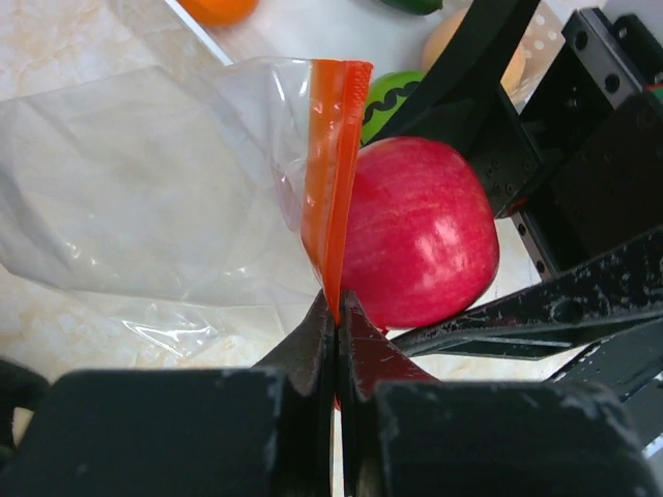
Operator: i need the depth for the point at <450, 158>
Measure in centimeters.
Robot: about 14.9 cm
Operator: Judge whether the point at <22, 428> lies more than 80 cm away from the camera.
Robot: nope
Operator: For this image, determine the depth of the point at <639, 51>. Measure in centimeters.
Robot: about 12.5 cm
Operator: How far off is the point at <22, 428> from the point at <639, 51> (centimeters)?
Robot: about 45.9 cm
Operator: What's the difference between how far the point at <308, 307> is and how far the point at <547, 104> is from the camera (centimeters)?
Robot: about 19.6 cm
